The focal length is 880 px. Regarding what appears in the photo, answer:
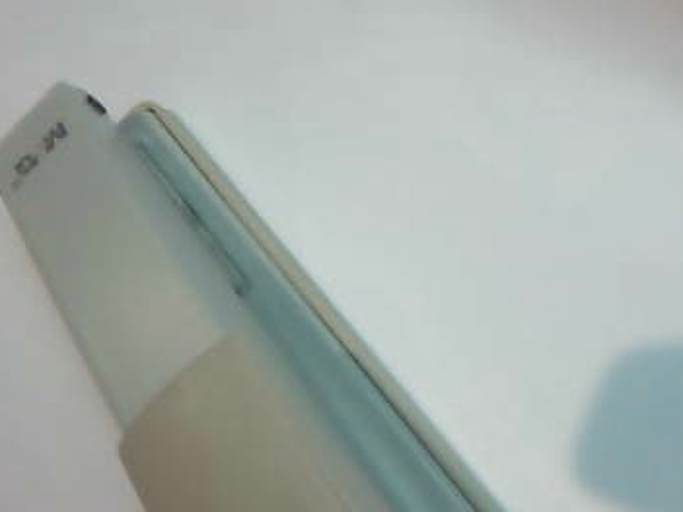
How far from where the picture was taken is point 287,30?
0.643 feet

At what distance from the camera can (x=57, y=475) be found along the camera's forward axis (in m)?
0.186

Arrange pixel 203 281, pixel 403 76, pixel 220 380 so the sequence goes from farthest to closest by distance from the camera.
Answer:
1. pixel 403 76
2. pixel 203 281
3. pixel 220 380

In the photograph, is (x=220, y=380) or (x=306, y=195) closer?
(x=220, y=380)

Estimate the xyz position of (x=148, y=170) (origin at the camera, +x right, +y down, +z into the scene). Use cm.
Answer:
(-4.0, -1.8, 18.8)

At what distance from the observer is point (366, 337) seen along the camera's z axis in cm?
16.5

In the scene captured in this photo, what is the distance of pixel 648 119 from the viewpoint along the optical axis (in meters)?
0.154

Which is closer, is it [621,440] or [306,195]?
[621,440]

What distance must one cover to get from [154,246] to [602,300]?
0.259 feet

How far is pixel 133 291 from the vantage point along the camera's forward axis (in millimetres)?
159

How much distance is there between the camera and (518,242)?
15.7cm

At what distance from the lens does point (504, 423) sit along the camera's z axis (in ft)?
0.487

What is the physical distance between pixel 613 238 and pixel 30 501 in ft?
0.427

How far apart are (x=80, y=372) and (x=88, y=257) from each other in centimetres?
3.5

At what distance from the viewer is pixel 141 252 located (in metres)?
0.162

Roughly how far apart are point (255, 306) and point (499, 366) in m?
0.049

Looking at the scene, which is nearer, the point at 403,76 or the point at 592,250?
the point at 592,250

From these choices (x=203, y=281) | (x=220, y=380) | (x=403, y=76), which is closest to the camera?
(x=220, y=380)

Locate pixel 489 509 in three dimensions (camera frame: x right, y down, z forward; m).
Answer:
(0.024, 0.042, 0.144)

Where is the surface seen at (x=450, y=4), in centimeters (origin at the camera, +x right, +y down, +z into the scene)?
(2.2, -5.0, 17.9)

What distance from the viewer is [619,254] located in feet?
0.488

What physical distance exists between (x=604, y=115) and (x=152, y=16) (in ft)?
0.371
